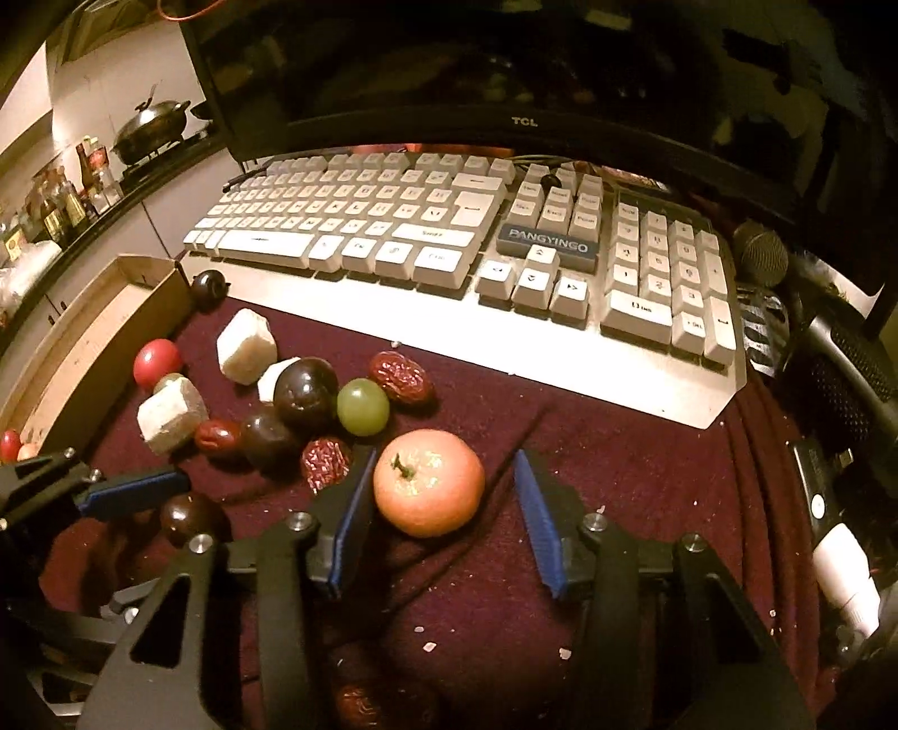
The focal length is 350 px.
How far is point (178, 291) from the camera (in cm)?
18.4
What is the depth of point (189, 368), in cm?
16.7
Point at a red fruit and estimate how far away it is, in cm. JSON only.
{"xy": [157, 358], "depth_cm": 14.1}
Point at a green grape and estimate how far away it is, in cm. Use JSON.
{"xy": [363, 406], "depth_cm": 12.3}
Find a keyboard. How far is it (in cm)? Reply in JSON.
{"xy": [562, 277], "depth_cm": 15.2}
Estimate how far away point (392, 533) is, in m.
0.109
